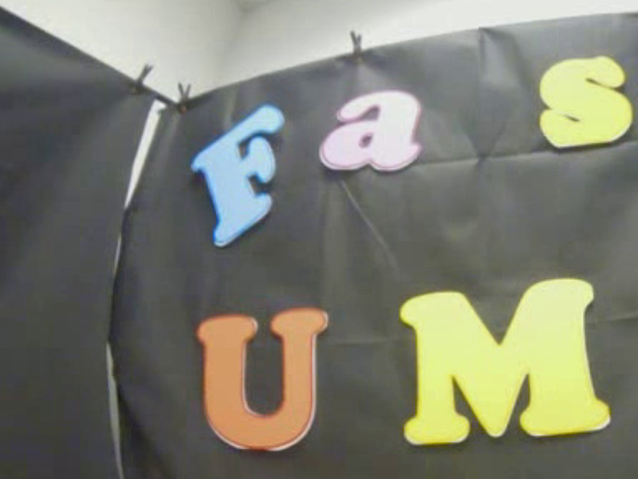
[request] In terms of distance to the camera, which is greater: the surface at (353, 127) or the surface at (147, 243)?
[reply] surface at (147, 243)
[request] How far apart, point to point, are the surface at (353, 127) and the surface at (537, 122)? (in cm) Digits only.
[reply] 42.0
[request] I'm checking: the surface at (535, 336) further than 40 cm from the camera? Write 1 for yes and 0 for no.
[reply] 1
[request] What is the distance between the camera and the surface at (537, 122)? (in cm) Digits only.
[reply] 99.8
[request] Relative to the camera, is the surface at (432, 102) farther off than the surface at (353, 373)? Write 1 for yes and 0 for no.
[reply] 1
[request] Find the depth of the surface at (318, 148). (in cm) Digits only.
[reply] 124.8
